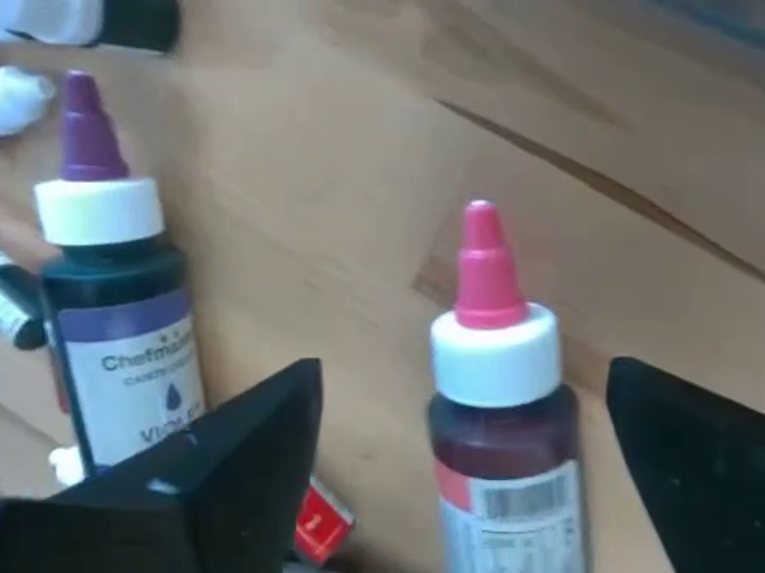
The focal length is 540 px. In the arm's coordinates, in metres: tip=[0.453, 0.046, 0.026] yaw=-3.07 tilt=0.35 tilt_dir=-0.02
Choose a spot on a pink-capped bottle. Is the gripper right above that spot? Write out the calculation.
Pink-capped bottle: pixel (499, 413)
Spot straight below the gripper: (485, 377)
Error right in the image ≈ 0.003 m
Error up in the image ≈ -0.008 m
Image right, in the arm's axes = (cos(yaw), sin(yaw)) = (cos(-3.07), sin(-3.07)) = (-0.997, -0.072)
Image up, in the arm's axes = (-sin(yaw), cos(yaw)) = (0.072, -0.997)
Move = error right × image right + error up × image up = 0.003 × (-0.997, -0.072) + (-0.008) × (0.072, -0.997) = (-0.004, 0.008) m
Goal = tip + move = (0.453, 0.046) + (-0.004, 0.008) = (0.449, 0.054) m
Distance to move = √((-0.004)² + 0.008²) = 0.009 m
Lined up (within 0.02 m)? 0.009 < 0.02, so yes
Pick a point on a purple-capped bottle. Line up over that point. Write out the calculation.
Purple-capped bottle: pixel (116, 315)
Spot straight below the gripper: (485, 377)
Error right in the image ≈ -0.093 m
Error up in the image ≈ 0.006 m
Image right, in the arm's axes = (cos(yaw), sin(yaw)) = (cos(-3.07), sin(-3.07)) = (-0.997, -0.072)
Image up, in the arm's axes = (-sin(yaw), cos(yaw)) = (0.072, -0.997)
Move = error right × image right + error up × image up = -0.093 × (-0.997, -0.072) + 0.006 × (0.072, -0.997) = (0.093, 0.001) m
Goal = tip + move = (0.453, 0.046) + (0.093, 0.001) = (0.546, 0.047) m
Distance to move = √(0.093² + 0.001²) = 0.093 m
Lined up to begin with (within 0.02 m)? 0.093 ≥ 0.02, so no
